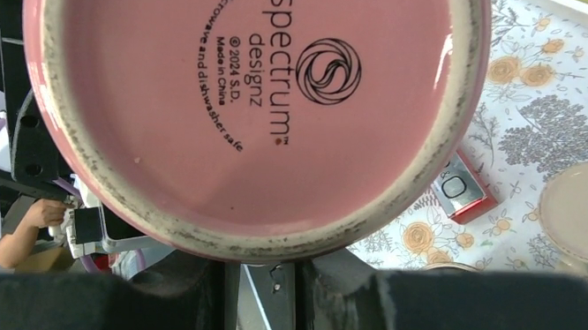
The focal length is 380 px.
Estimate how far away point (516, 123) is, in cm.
44.7
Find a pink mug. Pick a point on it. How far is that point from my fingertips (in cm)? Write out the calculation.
Where the fingertips would meet: at (263, 202), depth ≈ 14.9 cm
Pink mug: at (258, 69), depth ≈ 7.7 cm
Forward = object depth - fingertip depth = 7.7 - 14.9 = -7.2 cm
Right of the fingertips ≈ -0.1 cm
Down from the fingertips ≈ -3.6 cm
Straight-line distance = sqrt(forward^2 + right^2 + down^2) = sqrt((-7.2)^2 + (-0.1)^2 + (-3.6)^2) = 8.1 cm
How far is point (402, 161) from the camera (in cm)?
8.3
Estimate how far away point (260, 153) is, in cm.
8.1
